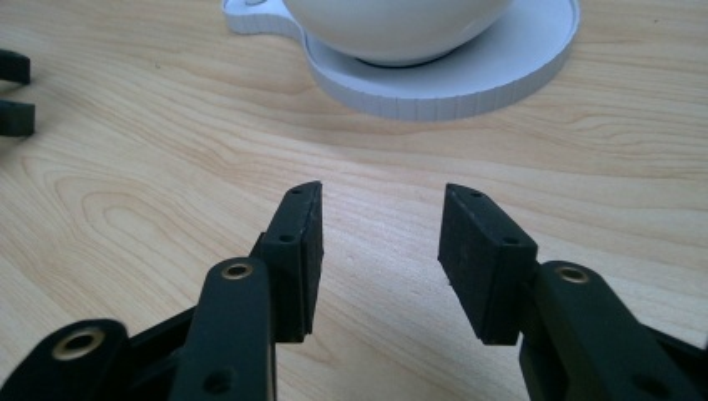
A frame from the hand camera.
The range from the camera to the spot at pixel (311,167) is 18.9 centimetres.
The range from the camera to the white ribbed disc at (466,79) is 18.8 centimetres.
The range from the camera to the spot at pixel (44,82) is 29.4 centimetres.
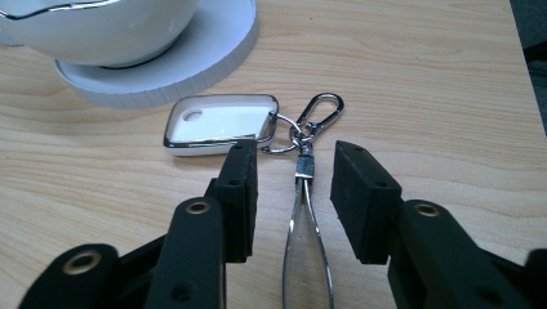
The range from the camera to the spot at pixel (23,187) is 17.0 centimetres.
The range from the camera to the spot at pixel (324,146) is 16.8 centimetres.
The range from the camera to the spot at pixel (315,196) is 15.1 centimetres.
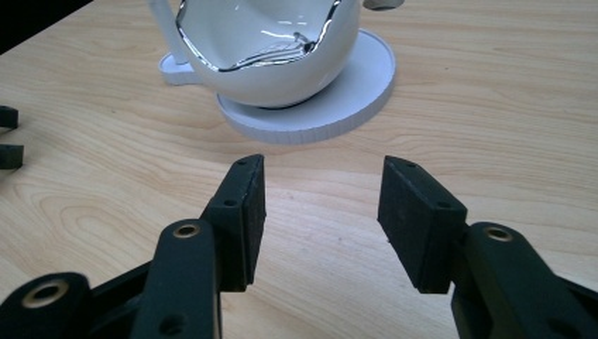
The range from the camera to the spot at pixel (107,51) is 42.5 centimetres.
The range from the camera to the bowl at (268,50) is 27.3 centimetres.
The range from the camera to the spot at pixel (99,194) is 24.9 centimetres.
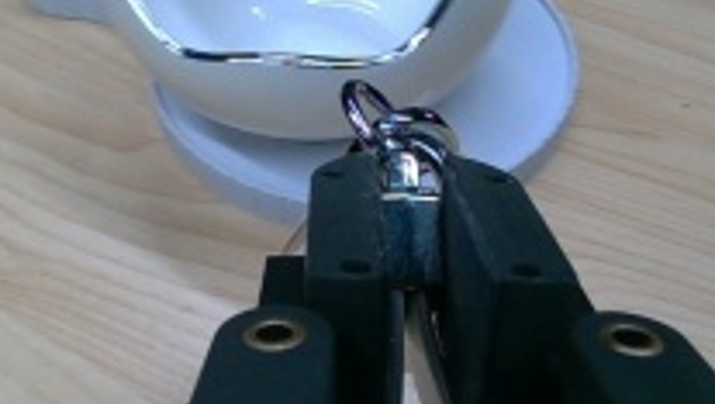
The range from the camera to the stand at (516,81) is 28.5 centimetres.
The range from the camera to the spot at pixel (160,295) is 24.2 centimetres.
The range from the camera to the spot at pixel (278,347) is 7.2 centimetres.
